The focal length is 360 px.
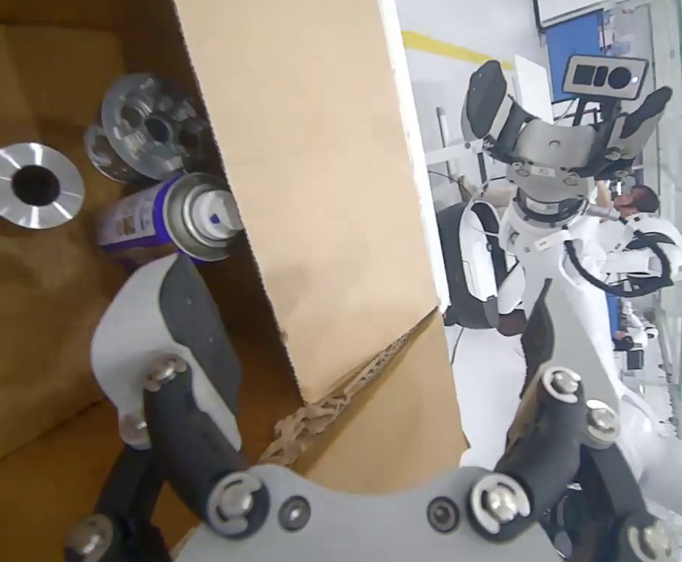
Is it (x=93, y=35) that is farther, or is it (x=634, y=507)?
(x=93, y=35)

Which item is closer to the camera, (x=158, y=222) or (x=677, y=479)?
(x=158, y=222)

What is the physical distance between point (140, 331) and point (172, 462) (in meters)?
0.029

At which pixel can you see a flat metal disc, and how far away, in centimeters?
(34,185), 16.4 centimeters

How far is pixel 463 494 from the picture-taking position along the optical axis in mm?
58

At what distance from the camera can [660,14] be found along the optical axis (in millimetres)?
4960

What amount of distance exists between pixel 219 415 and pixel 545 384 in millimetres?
76

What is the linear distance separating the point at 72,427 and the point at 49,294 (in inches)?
2.96

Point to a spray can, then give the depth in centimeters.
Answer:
(163, 219), 16.1 centimeters

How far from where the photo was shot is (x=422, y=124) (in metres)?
2.071

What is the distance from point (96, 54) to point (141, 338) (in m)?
0.231

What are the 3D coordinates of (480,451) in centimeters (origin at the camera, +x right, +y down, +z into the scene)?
(106.9, 132.0, 265.6)

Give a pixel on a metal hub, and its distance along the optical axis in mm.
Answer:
(147, 122), 188 mm

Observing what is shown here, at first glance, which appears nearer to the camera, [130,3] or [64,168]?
[64,168]

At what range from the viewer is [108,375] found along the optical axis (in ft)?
0.257

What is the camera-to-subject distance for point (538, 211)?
32.2cm

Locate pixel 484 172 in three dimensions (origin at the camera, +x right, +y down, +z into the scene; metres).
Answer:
(1.228, -0.926, 2.884)

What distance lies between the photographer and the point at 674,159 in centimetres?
543.5

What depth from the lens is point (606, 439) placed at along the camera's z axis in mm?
70

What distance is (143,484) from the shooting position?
0.077m
